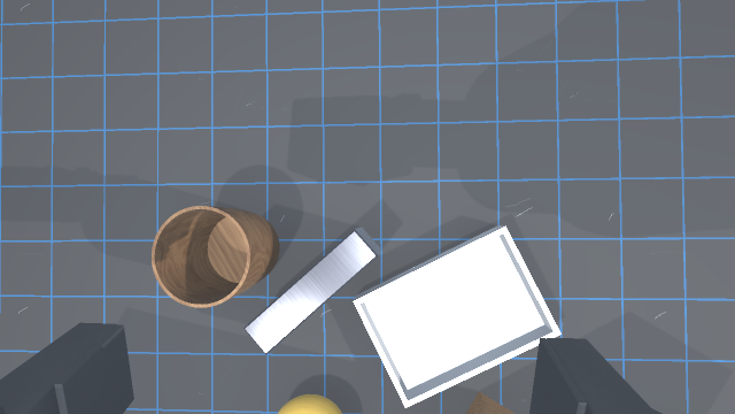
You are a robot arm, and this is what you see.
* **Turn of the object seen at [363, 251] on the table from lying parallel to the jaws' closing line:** 43°
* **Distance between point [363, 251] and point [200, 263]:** 9.3 cm
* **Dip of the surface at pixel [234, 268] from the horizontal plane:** 0°
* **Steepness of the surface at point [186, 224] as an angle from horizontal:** 89°
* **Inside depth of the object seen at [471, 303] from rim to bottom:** 1.5 cm
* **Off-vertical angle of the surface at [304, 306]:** 90°
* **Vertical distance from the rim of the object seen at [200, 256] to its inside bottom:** 5.2 cm
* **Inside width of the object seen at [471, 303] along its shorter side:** 5.5 cm
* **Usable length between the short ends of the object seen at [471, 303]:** 8.1 cm
